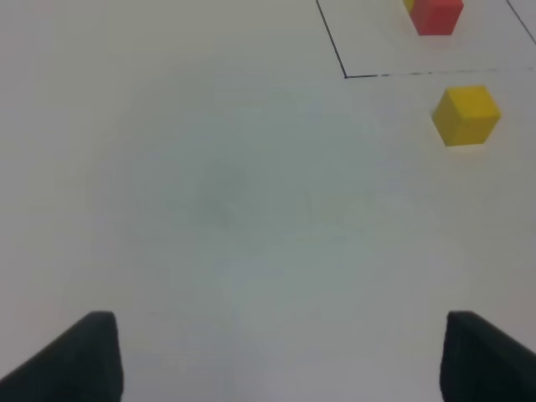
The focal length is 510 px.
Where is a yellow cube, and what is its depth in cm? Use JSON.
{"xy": [466, 116], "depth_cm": 45.8}
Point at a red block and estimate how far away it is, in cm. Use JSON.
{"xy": [434, 17], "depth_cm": 57.7}
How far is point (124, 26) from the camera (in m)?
0.564
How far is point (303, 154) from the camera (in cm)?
46.7
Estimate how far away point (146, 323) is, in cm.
35.5
